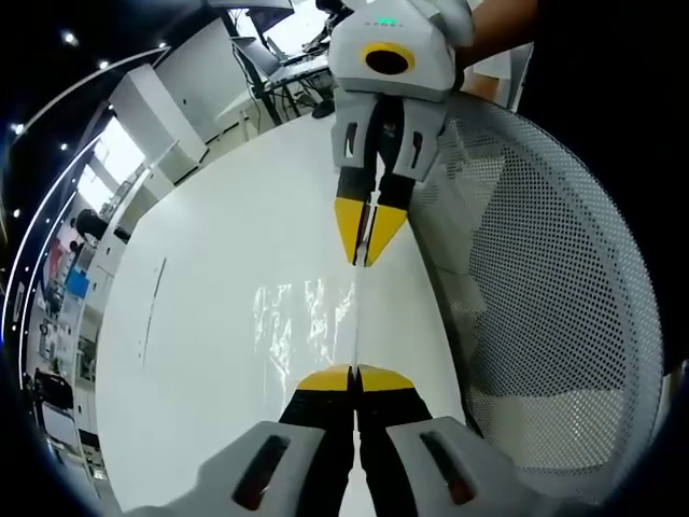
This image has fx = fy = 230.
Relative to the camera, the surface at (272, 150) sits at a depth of 21.7 inches.
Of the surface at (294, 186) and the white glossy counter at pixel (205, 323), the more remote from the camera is the surface at (294, 186).
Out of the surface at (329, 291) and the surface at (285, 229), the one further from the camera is the surface at (285, 229).
